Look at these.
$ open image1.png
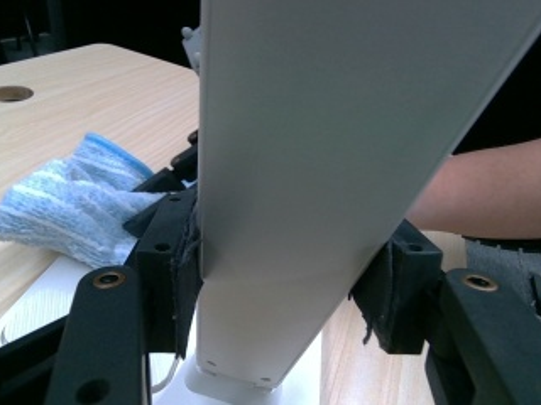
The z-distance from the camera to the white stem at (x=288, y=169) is 6.6 cm.
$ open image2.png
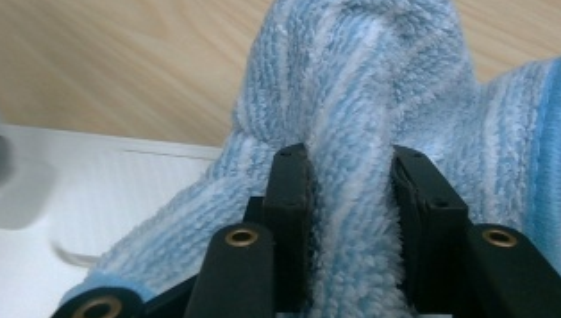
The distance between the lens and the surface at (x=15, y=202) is 14.9 cm.
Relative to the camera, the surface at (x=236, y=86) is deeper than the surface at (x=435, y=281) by 10.7 cm.
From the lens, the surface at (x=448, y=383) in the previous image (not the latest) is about 6.9 cm away.
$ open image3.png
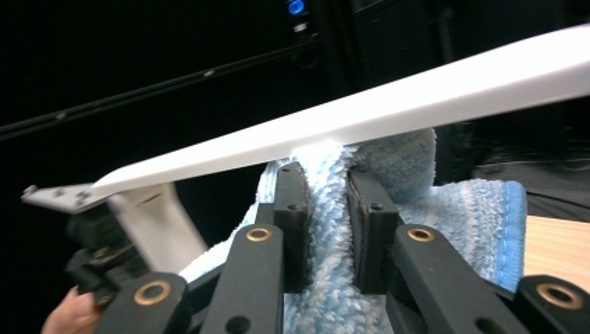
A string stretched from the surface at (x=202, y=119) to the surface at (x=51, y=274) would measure 75.5 cm.
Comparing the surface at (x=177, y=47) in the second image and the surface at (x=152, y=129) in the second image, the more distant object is the surface at (x=177, y=47) in the second image.
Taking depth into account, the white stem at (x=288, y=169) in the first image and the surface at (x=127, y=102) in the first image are 43.6 cm apart.
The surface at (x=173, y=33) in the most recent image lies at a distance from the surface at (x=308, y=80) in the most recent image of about 71.0 cm.
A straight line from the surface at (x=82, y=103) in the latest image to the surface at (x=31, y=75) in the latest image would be 14.9 cm long.
